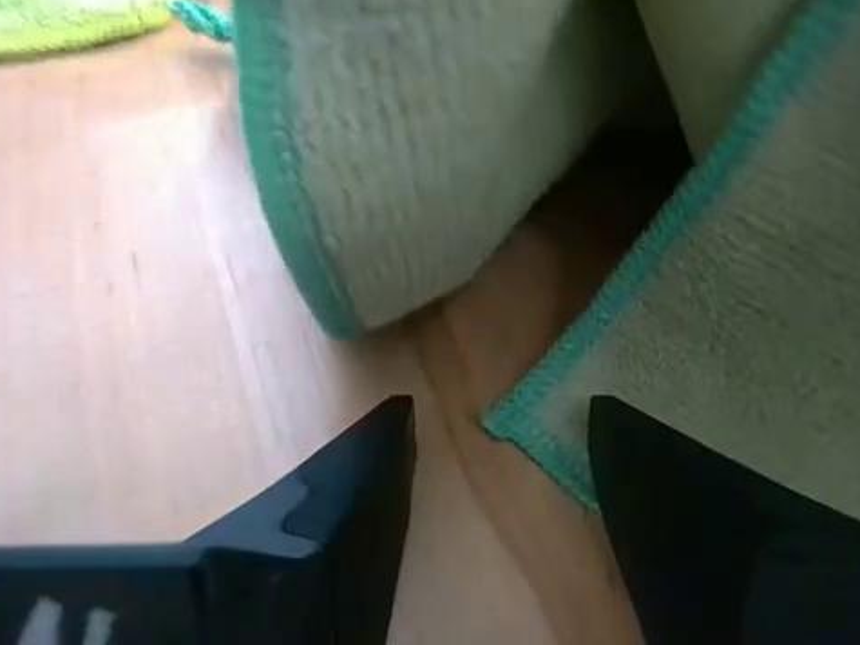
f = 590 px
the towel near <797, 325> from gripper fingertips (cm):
5.0
